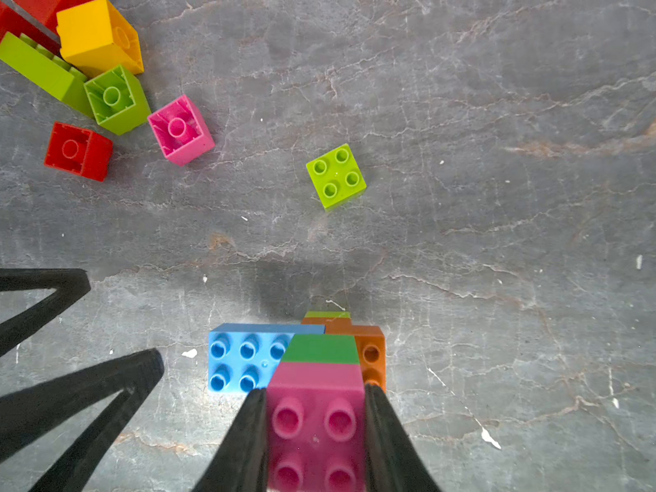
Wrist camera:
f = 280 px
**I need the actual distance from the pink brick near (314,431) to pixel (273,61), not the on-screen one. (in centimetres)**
Straight line: 22.8 cm.

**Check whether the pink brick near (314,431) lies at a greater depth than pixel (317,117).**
no

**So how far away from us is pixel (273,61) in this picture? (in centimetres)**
21.0 cm.

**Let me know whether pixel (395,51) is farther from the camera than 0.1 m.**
yes

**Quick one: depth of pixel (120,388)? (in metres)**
Around 0.103 m.

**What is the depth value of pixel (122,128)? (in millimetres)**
About 202 mm from the camera.

